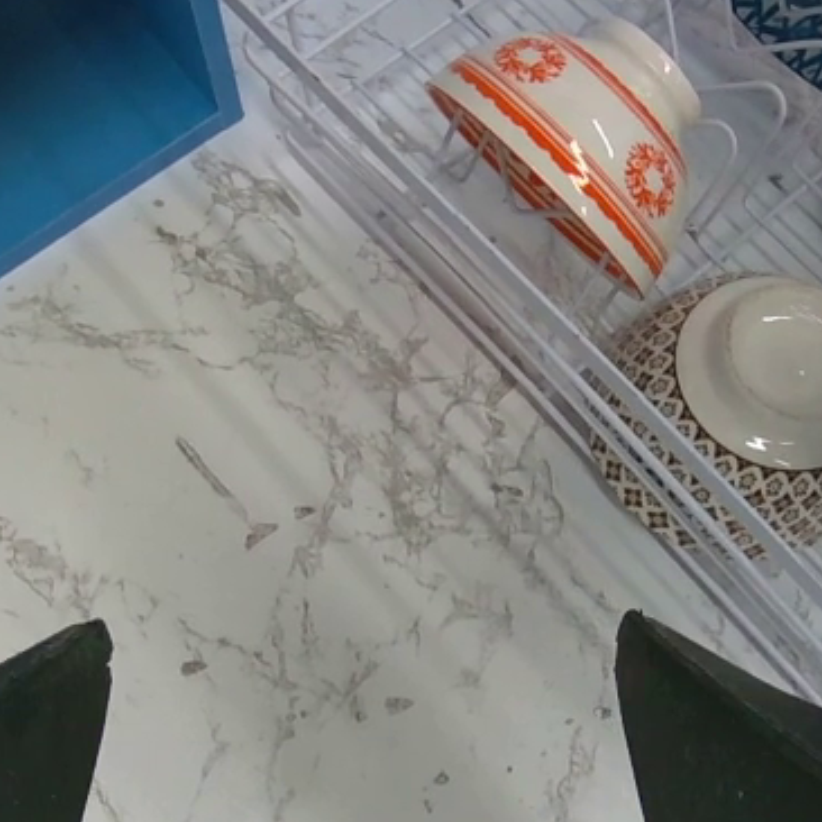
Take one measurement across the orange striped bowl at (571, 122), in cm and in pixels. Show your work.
True span ≈ 8.3 cm
Edges: (507, 39), (682, 214)
Apparent span = sqrt((682 - 507)^2 + (214 - 39)^2) = 247 px
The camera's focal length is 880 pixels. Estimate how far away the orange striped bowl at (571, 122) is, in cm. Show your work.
Depth = focal length * true span / apparent span = 880 * 8.3 / 247 = 29.6 cm
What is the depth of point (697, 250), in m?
0.41
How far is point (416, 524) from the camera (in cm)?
37.6
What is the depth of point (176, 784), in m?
0.35
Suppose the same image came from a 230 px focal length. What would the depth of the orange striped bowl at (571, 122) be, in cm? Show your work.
Depth = focal length * true span / apparent span = 230 * 8.3 / 247 = 7.7 cm
